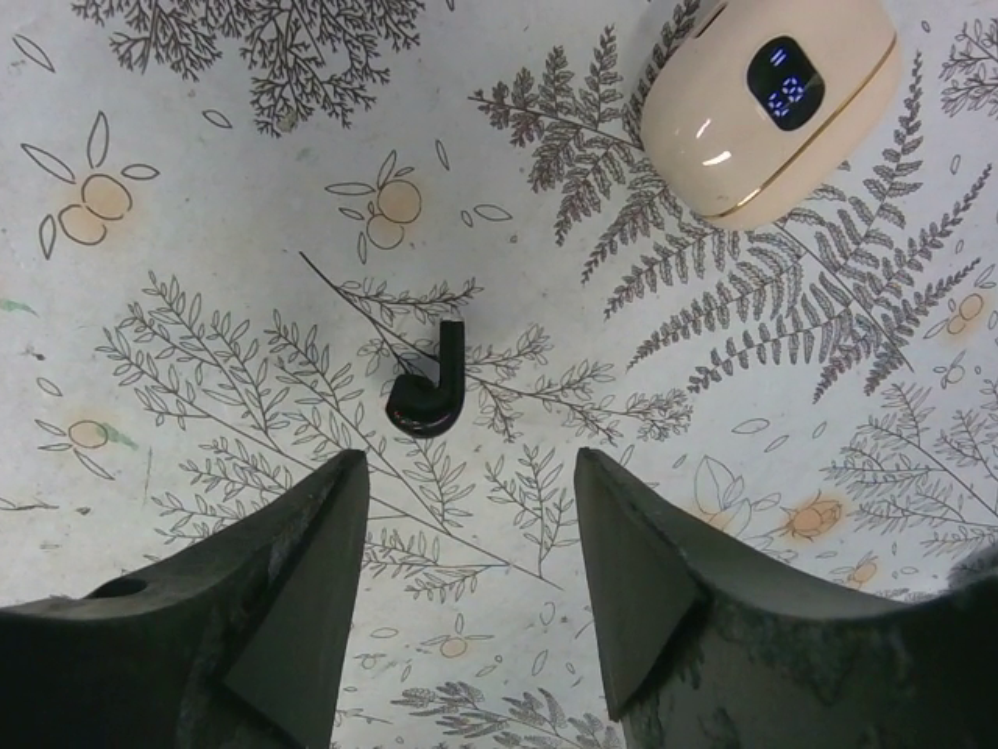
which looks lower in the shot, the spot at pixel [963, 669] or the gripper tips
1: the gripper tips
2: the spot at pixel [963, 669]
2: the spot at pixel [963, 669]
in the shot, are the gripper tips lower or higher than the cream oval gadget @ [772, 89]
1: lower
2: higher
1: lower
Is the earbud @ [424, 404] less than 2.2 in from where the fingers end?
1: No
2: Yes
2: Yes
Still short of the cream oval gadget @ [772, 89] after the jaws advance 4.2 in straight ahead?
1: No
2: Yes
1: No
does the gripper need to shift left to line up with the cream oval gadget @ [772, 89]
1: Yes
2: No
2: No
